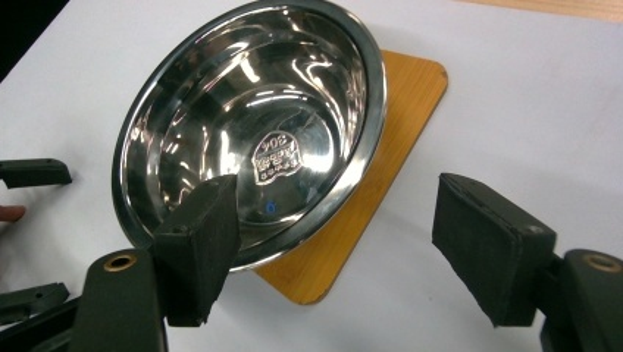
### Let me check the distance from the shiny steel bowl located at [250, 132] to pixel [375, 44]. Use inches.
3.6 inches.

### How far back from the lens is pixel [611, 233], in inches?
4.6 inches.

### How far does the shiny steel bowl located at [250, 132] lie from the point of view of this shot, in inches?
7.4 inches.

### depth from camera for the small wooden board located at [382, 169]
Use inches.
6.1 inches.

### Work out how far pixel [375, 44] is from the camera's viewpoint. Use inches.
4.9 inches.

### What is the direct line distance between pixel [263, 25] and pixel [157, 104], in inches?
2.9 inches.

### Say how far pixel [363, 144] is from the small wooden board located at [382, 169]. Use inches.
1.9 inches.

### camera-to-pixel [263, 25] minus camera-to-pixel [363, 144], in inches?
2.3 inches.

